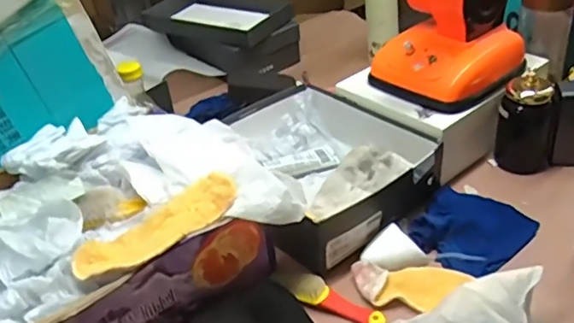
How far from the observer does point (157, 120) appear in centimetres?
76.4

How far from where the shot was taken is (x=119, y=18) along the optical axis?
263.2 cm

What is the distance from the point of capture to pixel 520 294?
62.6 centimetres

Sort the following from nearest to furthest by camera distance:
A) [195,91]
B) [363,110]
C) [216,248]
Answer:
[216,248] < [363,110] < [195,91]

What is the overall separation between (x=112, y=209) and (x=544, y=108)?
0.619m

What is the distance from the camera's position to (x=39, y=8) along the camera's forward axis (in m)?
0.761

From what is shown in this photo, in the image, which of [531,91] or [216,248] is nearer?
[216,248]

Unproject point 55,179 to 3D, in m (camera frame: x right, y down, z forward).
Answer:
(-0.287, 0.023, 0.723)

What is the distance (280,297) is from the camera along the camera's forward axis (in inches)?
27.47

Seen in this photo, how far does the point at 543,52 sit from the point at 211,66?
67.0cm

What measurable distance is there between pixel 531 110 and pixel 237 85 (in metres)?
0.495

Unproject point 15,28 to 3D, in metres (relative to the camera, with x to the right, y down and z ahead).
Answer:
(-0.349, -0.171, 0.749)

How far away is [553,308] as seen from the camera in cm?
69.3

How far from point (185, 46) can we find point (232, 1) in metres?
0.170

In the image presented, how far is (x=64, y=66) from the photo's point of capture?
2.661 feet

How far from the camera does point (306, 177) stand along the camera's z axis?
0.949m

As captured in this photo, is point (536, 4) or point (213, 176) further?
point (536, 4)

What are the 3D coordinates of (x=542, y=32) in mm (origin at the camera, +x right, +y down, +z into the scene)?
(437, -221, 994)

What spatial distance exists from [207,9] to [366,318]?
2.923ft

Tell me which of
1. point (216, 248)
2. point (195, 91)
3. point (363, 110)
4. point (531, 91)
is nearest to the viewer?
point (216, 248)

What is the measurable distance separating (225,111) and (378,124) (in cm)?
29.6

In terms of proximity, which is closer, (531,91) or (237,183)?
(237,183)

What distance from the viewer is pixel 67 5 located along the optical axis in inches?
30.74
